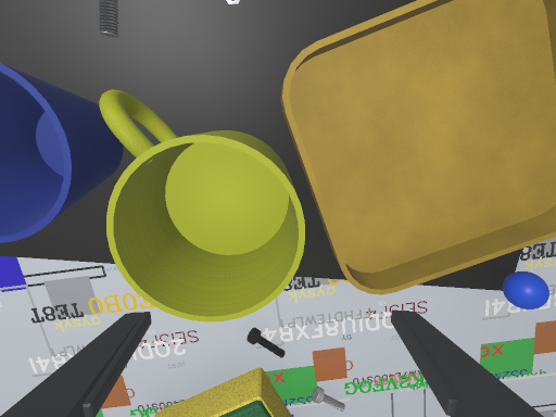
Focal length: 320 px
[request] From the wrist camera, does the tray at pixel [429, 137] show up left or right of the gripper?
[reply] right
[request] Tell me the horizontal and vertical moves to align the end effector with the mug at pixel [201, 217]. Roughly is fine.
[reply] left 2 inches; up 0 inches
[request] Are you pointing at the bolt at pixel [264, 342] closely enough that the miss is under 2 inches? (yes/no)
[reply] no
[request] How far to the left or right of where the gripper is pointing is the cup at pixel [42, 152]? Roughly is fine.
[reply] left 6 inches
